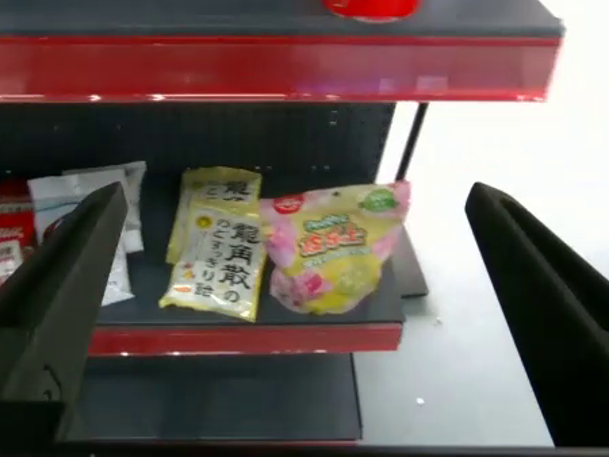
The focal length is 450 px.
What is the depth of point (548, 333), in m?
0.088
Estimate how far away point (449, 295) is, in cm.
121.8
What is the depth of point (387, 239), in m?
0.545
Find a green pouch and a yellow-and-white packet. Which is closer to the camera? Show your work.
Green pouch: at (336, 248), depth ≈ 54.4 cm
Yellow-and-white packet: at (221, 241), depth ≈ 66.6 cm
Depths: 54.4 < 66.6
Answer: green pouch
